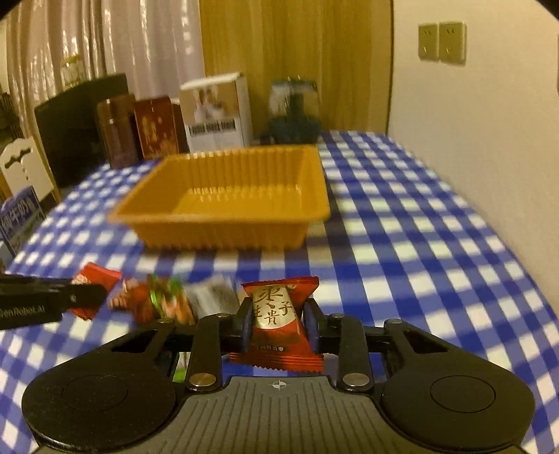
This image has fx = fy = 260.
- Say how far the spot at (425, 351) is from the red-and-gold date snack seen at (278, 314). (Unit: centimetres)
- 7.2 centimeters
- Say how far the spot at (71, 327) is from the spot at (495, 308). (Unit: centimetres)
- 48.1 centimeters
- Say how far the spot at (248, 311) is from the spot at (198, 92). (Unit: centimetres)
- 52.5 centimeters
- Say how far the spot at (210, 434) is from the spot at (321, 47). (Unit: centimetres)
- 73.3 centimeters
